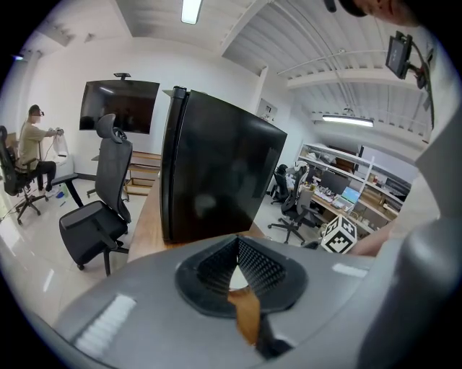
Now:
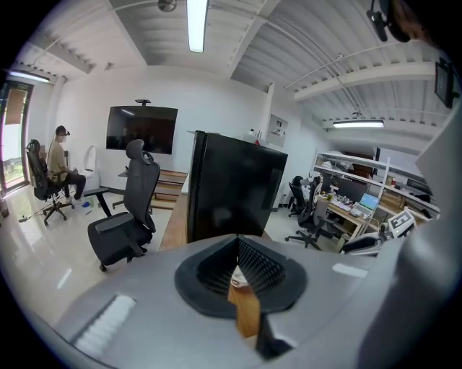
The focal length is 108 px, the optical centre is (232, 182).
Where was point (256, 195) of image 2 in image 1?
[247, 180]
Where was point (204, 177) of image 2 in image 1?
[182, 153]
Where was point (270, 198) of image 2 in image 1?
[262, 185]
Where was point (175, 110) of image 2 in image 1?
[157, 85]
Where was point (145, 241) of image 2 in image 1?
[120, 233]
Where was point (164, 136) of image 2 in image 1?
[144, 116]
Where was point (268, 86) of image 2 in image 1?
[261, 70]
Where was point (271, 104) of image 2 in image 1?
[263, 88]
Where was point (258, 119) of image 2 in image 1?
[248, 101]
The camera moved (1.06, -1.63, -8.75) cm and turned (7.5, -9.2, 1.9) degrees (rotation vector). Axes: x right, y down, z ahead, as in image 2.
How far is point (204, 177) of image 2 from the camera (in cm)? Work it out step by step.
In image 1: (182, 153)
Lens distortion: small
Without the rotation = (182, 153) rotated by (-7.5, 9.2, -1.9) degrees = (202, 170)
Shift in y = 170 - 177 = -7 px, too small to triangulate
Depth by eye ≈ 35.4 cm
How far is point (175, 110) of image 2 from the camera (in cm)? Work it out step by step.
In image 1: (157, 85)
Lens distortion: too large to triangulate
Depth by eye ≈ 132.3 cm
